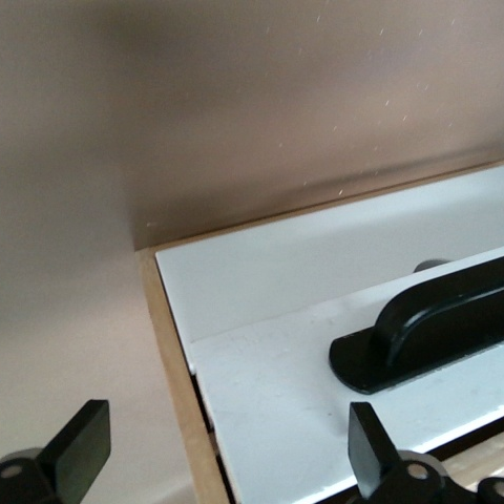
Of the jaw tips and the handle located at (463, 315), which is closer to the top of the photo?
The handle located at (463, 315) is closer to the top edge than the jaw tips.
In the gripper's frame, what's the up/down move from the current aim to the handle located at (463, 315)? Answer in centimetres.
Around 3.2 cm up, I think.
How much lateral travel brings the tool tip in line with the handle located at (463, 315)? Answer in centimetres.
From here, 10.8 cm to the right.
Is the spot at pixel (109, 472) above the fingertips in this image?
No.
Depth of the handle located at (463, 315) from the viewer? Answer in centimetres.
19.1 cm, roughly.
